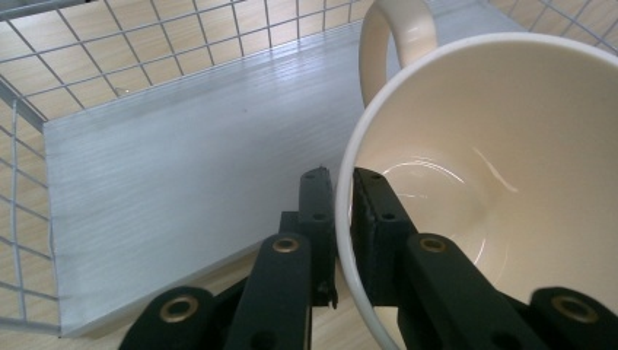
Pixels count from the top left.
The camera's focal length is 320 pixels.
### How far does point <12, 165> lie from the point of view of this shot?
7.0 inches

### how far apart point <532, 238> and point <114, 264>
8.3 inches

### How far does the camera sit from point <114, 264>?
6.8 inches

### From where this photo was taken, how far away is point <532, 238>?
5.5 inches

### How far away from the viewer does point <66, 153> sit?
8.3 inches

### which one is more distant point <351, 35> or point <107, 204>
Point <351, 35>

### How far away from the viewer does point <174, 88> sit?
9.5 inches

